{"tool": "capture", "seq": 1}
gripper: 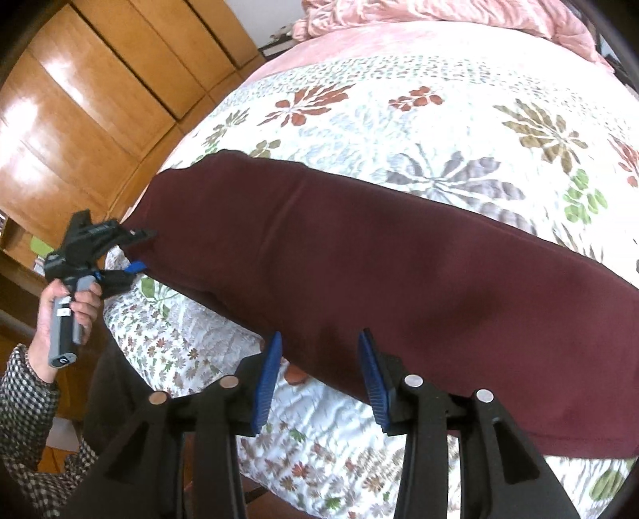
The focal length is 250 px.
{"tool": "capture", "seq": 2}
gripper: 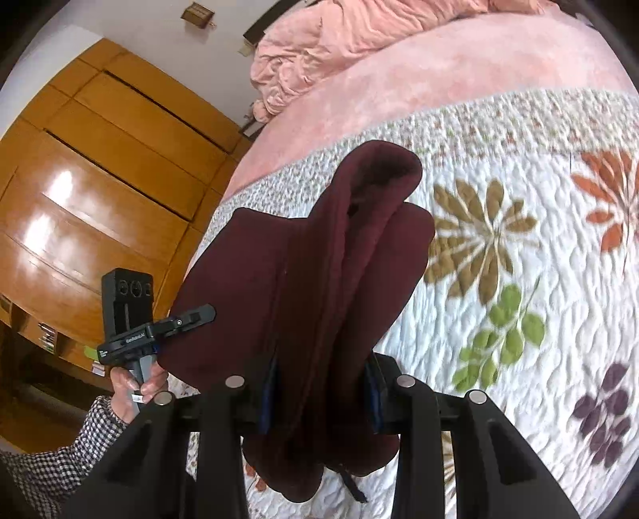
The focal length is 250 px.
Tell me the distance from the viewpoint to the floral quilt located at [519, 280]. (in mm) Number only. 152
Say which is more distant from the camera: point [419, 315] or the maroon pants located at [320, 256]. point [419, 315]
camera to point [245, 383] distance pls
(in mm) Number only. 76
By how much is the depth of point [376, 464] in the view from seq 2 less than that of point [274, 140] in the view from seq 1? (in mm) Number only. 223
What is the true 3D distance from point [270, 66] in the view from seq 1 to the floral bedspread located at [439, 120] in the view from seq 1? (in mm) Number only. 792
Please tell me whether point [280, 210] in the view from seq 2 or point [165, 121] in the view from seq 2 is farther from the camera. point [165, 121] in the view from seq 2
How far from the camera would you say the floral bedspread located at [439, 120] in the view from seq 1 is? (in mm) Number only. 221
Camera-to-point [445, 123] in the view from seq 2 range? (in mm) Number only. 275
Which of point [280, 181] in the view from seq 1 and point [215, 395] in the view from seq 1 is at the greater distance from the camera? point [280, 181] in the view from seq 1
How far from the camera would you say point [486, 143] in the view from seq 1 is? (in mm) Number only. 186
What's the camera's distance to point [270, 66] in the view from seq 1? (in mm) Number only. 651
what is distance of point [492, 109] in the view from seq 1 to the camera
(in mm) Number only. 199
